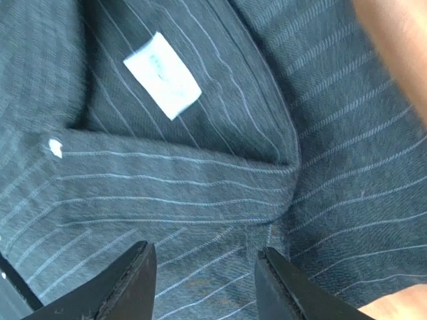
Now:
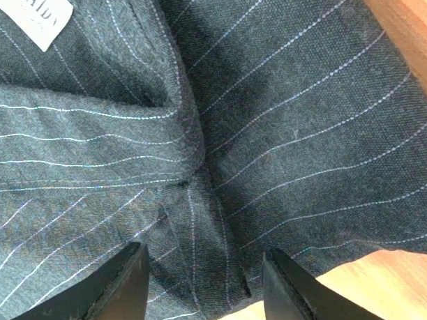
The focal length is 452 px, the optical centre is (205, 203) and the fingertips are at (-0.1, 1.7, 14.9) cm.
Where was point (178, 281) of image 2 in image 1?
[250, 301]
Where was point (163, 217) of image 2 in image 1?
[242, 248]
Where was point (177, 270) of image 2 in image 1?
[249, 292]
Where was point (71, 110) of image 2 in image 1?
[205, 161]
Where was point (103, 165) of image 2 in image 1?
[213, 204]
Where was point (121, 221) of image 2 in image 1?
[205, 250]
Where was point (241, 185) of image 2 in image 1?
[311, 230]
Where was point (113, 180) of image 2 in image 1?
[215, 216]
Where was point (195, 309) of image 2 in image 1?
out of view
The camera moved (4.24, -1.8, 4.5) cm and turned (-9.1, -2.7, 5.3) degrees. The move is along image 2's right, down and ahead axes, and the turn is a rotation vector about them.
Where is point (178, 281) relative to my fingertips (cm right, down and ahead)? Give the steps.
Same point in image 1: (250, 301)
Lens distortion: small
With the camera's turn undone = (250, 301) rotated by (9.1, 2.7, -5.3) degrees = (276, 223)
Shift in x = 276 - 178 = 98 px
Pixels from centre = 276 - 205 = 71 px
Depth = (focal length * move right - pixels from centre * move ahead) / shift = (452 * 4.24 - 71 * 4.5) / 98 = (1916.48 - 319.5) / 98 = 1596.98 / 98 = 16.3 cm
Right of the camera = (x - centre x) * depth / focal length = (178 - 205) * 16.3 / 452 = -1.0 cm
Down from the camera = (y - centre y) * depth / focal length = (281 - 203) * 16.3 / 452 = 2.8 cm
Offset = (right, down, depth) - fingertips = (-1.0, 2.8, 16.3) - (-0.1, 1.7, 14.9) = (-0.9, 1.1, 1.4) cm
If I closed now, would that point be between the fingertips? maybe
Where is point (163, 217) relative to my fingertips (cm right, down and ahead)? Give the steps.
Same point in image 1: (242, 248)
Lens distortion: small
With the camera's turn undone = (242, 248) rotated by (9.1, 2.7, -5.3) degrees = (264, 172)
Shift in x = 264 - 163 = 101 px
Pixels from centre = 264 - 205 = 59 px
Depth = (focal length * move right - pixels from centre * move ahead) / shift = (452 * 4.24 - 59 * 4.5) / 101 = (1916.48 - 265.5) / 101 = 1650.98 / 101 = 16.3 cm
Right of the camera = (x - centre x) * depth / focal length = (163 - 205) * 16.3 / 452 = -1.5 cm
Down from the camera = (y - centre y) * depth / focal length = (217 - 203) * 16.3 / 452 = 0.5 cm
Offset = (right, down, depth) - fingertips = (-1.5, 0.5, 16.3) - (-0.1, 1.7, 14.9) = (-1.4, -1.2, 1.4) cm
If I closed now, would that point be between the fingertips? no
